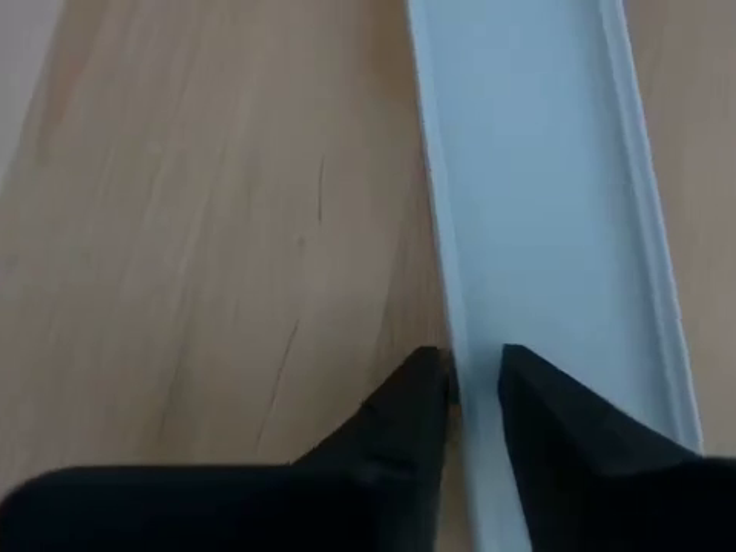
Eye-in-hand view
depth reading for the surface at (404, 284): 9.7cm.
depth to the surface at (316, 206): 10.0cm.
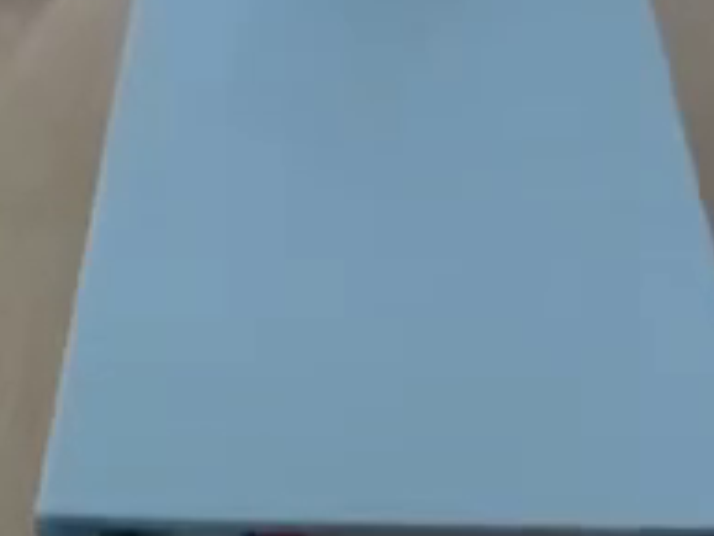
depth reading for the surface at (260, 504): 8.5cm.
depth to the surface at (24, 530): 14.0cm.
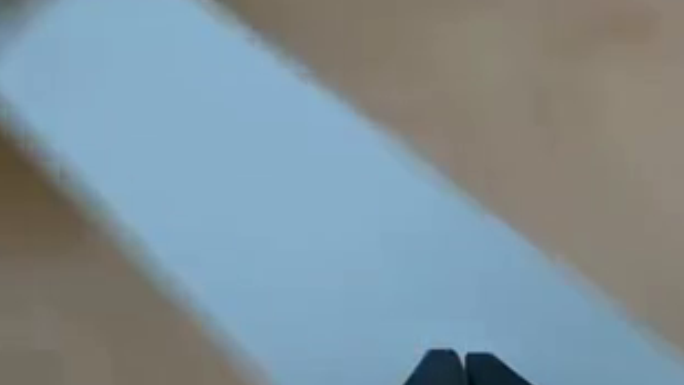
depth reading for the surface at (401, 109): 21.1cm.
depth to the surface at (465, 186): 19.4cm.
